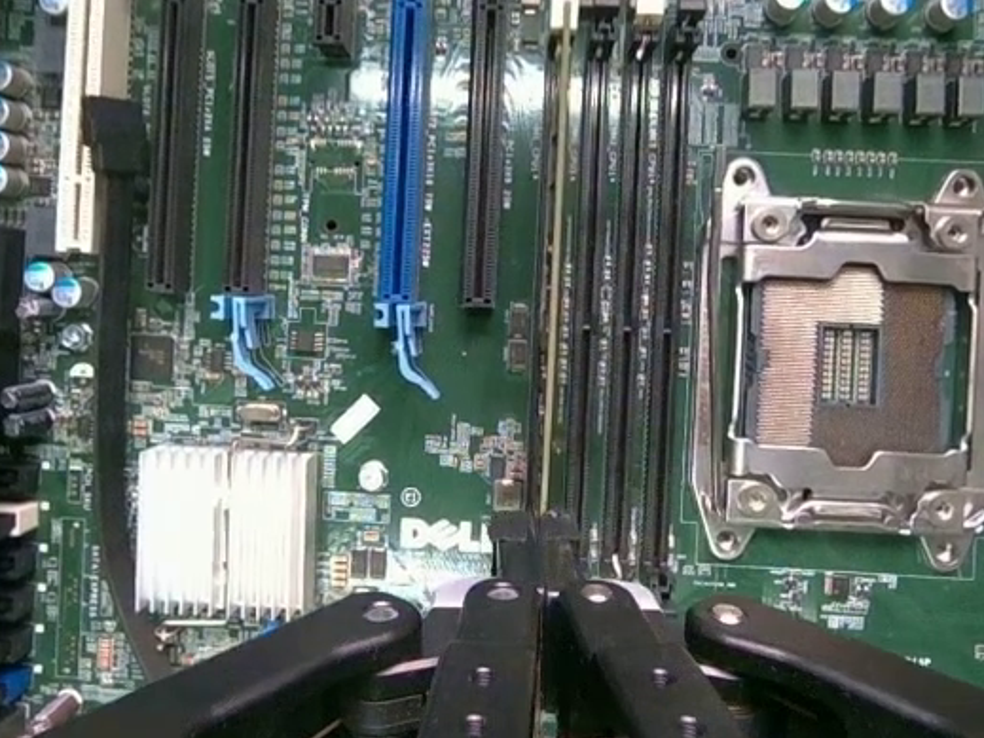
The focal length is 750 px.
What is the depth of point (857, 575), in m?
0.192
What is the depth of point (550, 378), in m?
0.191
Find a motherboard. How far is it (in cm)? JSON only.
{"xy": [573, 166], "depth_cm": 19.5}
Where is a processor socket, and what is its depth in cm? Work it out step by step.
Pixel: (848, 346)
Edges: (843, 530), (859, 201)
Span in the image = √((859 - 843)² + (530 - 201)²) = 329 px
Real span ≈ 8.4 cm
Distance from the camera = focal length · real span / span in the image = 750 · 8.4 / 329 = 19.1 cm
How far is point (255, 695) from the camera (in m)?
0.080
